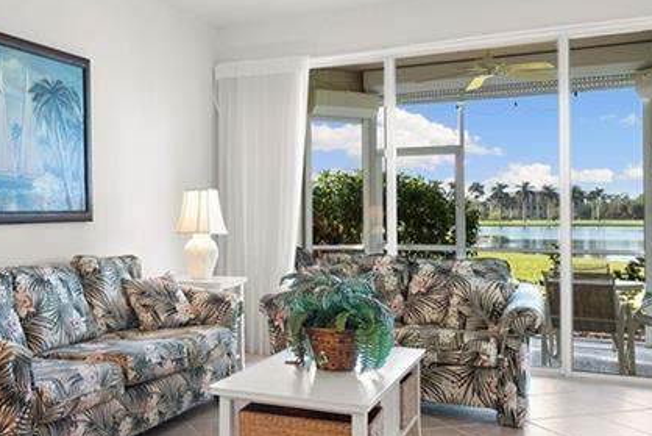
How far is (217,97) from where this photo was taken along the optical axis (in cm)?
638

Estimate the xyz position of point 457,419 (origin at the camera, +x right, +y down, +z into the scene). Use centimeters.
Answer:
(68, 109, 442)

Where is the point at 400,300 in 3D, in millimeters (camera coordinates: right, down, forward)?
(410, 493, 4786)

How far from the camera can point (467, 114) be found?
591 cm

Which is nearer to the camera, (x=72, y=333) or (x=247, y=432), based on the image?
(x=247, y=432)

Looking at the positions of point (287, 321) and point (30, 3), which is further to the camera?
point (30, 3)

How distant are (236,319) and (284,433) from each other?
5.72 feet

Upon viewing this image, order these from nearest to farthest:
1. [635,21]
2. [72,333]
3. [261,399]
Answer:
[261,399] → [72,333] → [635,21]

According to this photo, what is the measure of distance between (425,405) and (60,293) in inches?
85.9

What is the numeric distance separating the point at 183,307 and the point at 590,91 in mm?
3191

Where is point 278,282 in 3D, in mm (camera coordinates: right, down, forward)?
(-408, 508, 6177)

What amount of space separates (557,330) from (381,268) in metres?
1.51

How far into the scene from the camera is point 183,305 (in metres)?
4.45

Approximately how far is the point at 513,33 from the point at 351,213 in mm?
1772

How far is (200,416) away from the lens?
4277mm

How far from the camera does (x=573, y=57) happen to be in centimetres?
569

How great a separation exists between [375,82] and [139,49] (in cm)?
191

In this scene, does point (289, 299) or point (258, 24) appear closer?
point (289, 299)

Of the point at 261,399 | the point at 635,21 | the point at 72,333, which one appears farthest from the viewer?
the point at 635,21

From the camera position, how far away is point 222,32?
641 centimetres

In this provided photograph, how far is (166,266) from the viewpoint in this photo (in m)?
5.58

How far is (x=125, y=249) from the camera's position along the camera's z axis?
5.04 meters

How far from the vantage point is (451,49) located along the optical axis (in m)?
5.84
